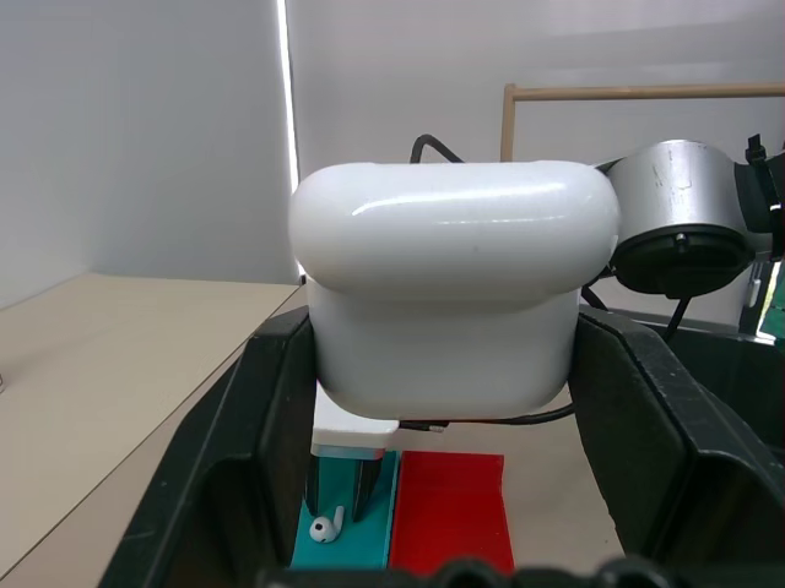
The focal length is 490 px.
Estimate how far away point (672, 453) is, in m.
0.061
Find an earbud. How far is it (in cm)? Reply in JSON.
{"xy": [325, 532], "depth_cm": 29.4}
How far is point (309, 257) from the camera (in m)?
0.077
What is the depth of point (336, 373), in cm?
9.3
